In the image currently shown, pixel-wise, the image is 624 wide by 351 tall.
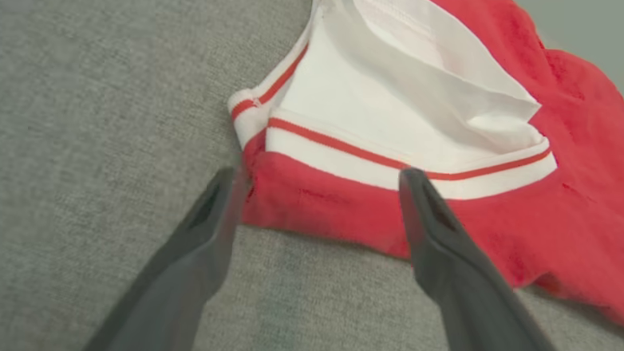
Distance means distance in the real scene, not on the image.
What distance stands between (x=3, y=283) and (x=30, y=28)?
0.262 ft

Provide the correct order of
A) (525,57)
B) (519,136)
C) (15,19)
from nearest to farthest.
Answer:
(15,19) < (519,136) < (525,57)

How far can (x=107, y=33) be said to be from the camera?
132 millimetres

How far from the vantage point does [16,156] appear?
0.106 m

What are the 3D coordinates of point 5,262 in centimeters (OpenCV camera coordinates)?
(-7.9, 2.3, 9.8)

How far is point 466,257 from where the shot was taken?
3.11 inches

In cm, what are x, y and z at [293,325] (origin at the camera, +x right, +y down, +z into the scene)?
(-0.6, 4.9, 12.8)

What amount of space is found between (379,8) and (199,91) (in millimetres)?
97

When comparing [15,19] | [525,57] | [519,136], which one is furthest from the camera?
[525,57]

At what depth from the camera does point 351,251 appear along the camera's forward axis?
149mm

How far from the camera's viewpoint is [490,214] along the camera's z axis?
0.575 feet

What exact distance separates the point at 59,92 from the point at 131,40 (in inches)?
1.26

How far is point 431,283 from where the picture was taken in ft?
0.283

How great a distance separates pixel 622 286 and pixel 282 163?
19.8cm

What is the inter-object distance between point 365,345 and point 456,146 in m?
0.097

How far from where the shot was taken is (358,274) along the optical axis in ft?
0.481

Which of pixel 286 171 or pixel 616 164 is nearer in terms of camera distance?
pixel 286 171

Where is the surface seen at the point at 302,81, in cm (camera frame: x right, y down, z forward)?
(-0.4, -3.8, 15.4)

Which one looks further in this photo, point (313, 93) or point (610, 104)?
point (610, 104)

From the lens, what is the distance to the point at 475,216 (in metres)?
0.170

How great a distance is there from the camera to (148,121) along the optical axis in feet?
0.419

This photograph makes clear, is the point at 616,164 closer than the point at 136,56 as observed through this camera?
No

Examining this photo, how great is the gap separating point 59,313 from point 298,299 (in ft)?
0.228
